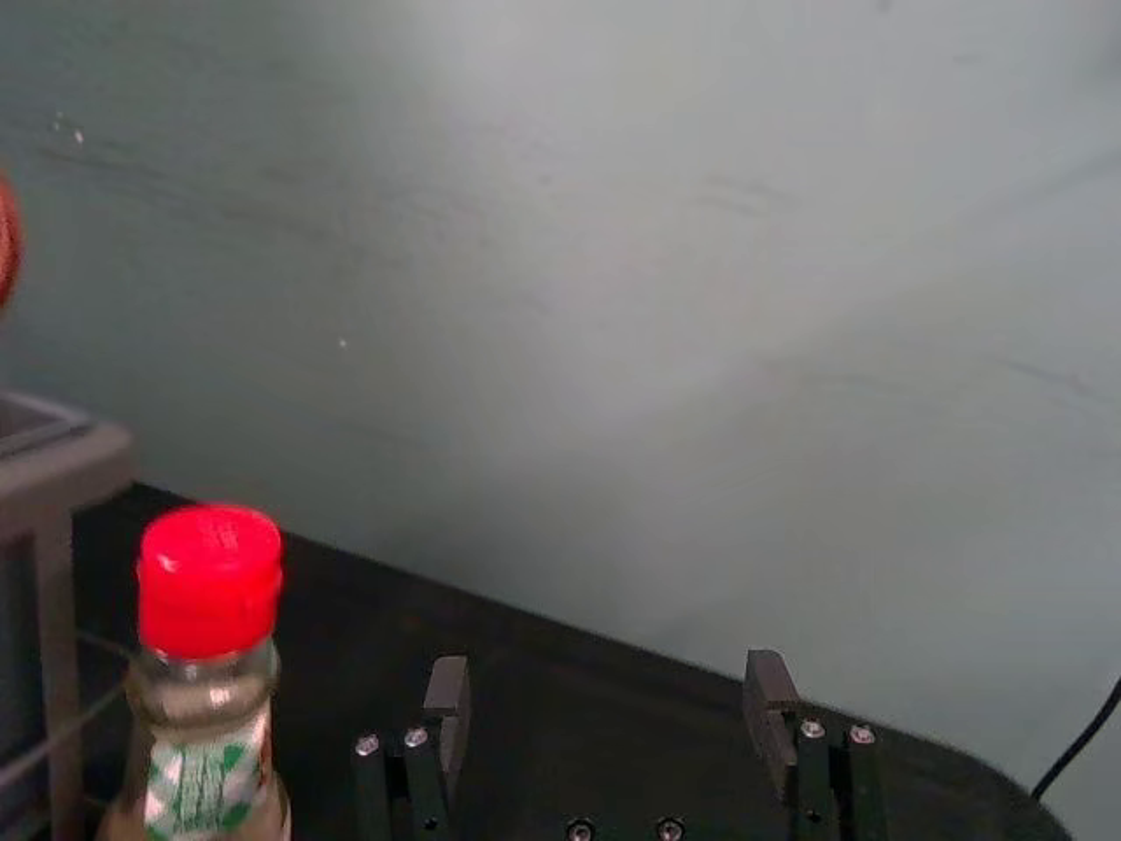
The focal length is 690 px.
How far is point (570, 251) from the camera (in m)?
0.66
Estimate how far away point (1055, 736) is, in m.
0.70
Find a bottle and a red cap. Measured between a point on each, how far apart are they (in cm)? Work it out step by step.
Bottle: pixel (200, 778), depth: about 16.7 cm
Red cap: pixel (207, 568), depth: about 15.7 cm
Difference across the image: about 5.4 cm
Depth difference = 16.7 - 15.7 = 1.0 cm
Distance = sqrt(difference across the image^2 + depth difference^2) = sqrt(5.4^2 + 1.0^2) = 5.5 cm
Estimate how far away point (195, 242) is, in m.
0.73
